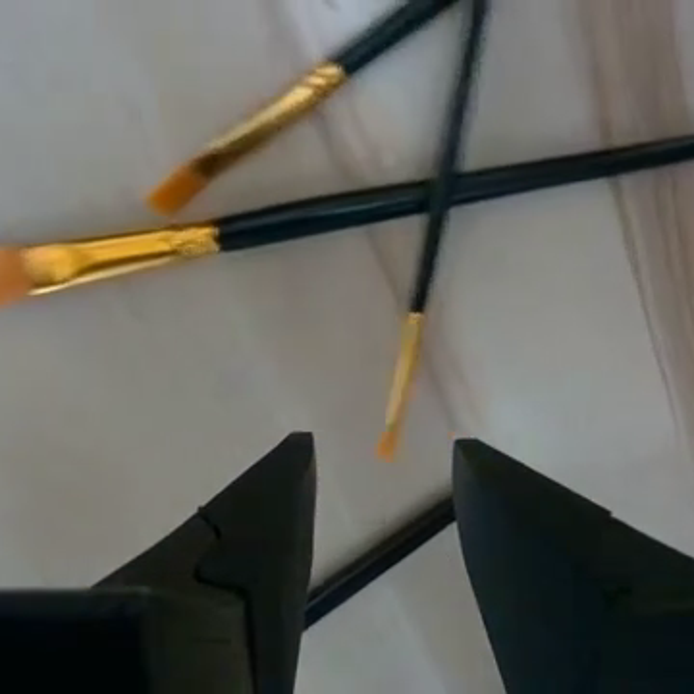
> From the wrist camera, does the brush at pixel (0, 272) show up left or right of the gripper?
left
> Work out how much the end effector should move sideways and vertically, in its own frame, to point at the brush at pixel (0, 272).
left 8.3 centimetres, up 2.6 centimetres
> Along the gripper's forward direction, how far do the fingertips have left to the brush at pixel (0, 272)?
about 3.8 centimetres
